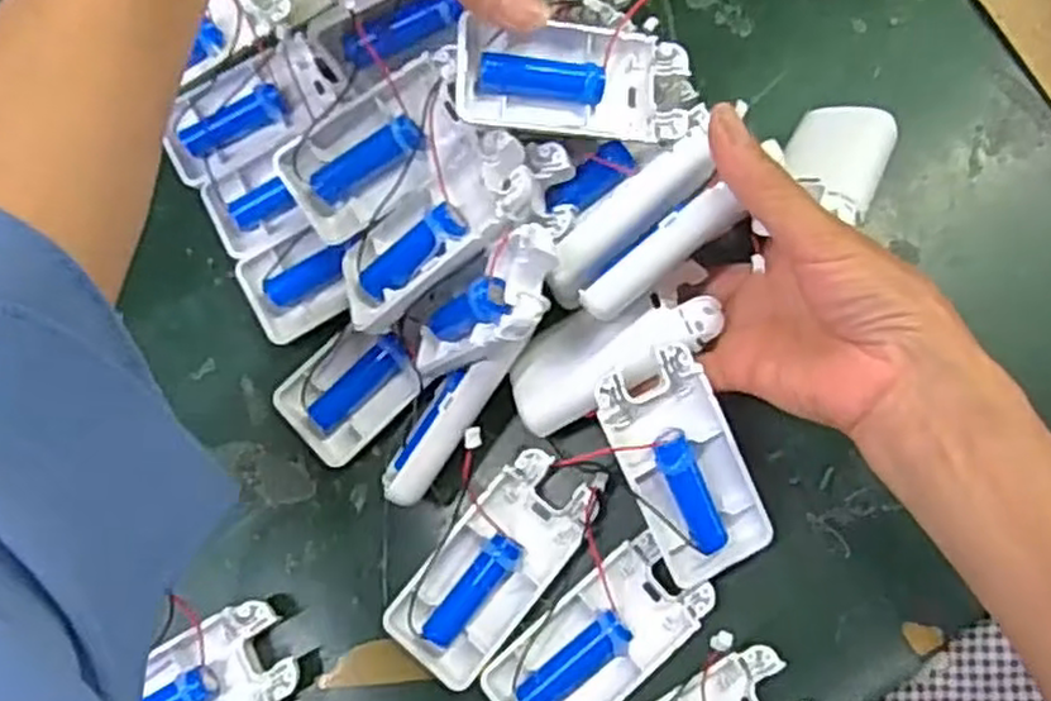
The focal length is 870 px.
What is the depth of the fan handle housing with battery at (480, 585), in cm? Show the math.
Edge pixels: (600, 472), (437, 681)
True size ≈ 11.1 cm
Size in pixels = √((600 − 437)² + (681 − 472)²) = 265 px
Depth = focal length × true size ÷ size in pixels = 870 × 11.1 ÷ 265 = 36.4 cm
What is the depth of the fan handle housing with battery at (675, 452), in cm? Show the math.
Edge pixels: (615, 374), (711, 581)
True size ≈ 9.1 cm
Size in pixels = √((711 − 615)² + (581 − 374)²) = 228 px
Depth = focal length × true size ÷ size in pixels = 870 × 9.1 ÷ 228 = 34.7 cm
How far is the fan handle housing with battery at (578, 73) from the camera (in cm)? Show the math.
Edge pixels: (453, 85), (701, 108)
True size ≈ 10.1 cm
Size in pixels = √((701 − 453)² + (108 − 85)²) = 249 px
Depth = focal length × true size ÷ size in pixels = 870 × 10.1 ÷ 249 = 35.3 cm
